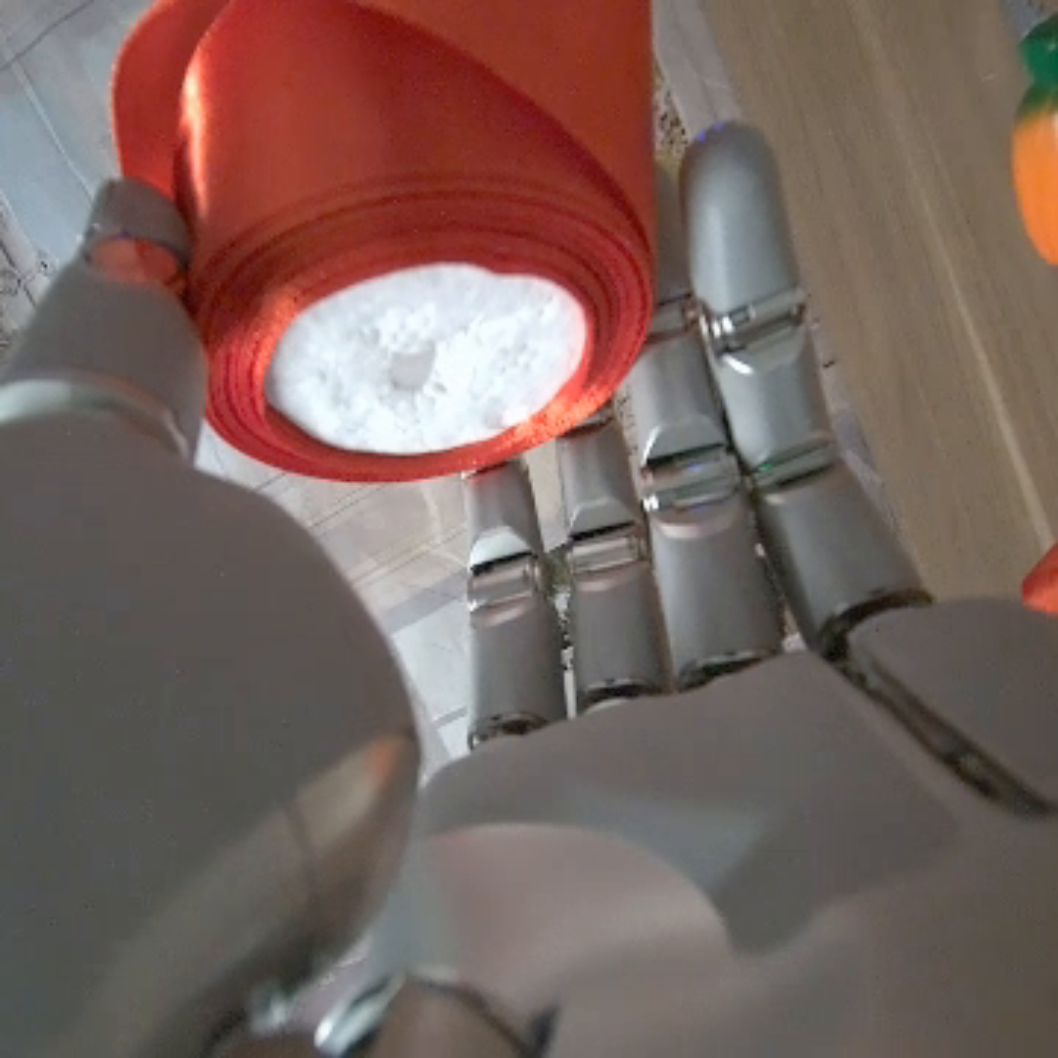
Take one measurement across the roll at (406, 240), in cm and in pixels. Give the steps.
Real size ≈ 6.3 cm
Endpoints: (192, 240), (650, 240)
Apparent size = 650 - 192 = 458 px
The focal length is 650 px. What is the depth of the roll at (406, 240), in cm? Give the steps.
Depth = focal length × real size / apparent size = 650 × 6.3 / 458 = 8.9 cm
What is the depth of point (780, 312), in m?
0.101
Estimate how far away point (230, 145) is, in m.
0.085
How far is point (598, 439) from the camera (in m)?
0.135
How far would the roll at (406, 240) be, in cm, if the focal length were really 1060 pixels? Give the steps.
Depth = focal length × real size / apparent size = 1060 × 6.3 / 458 = 14.6 cm
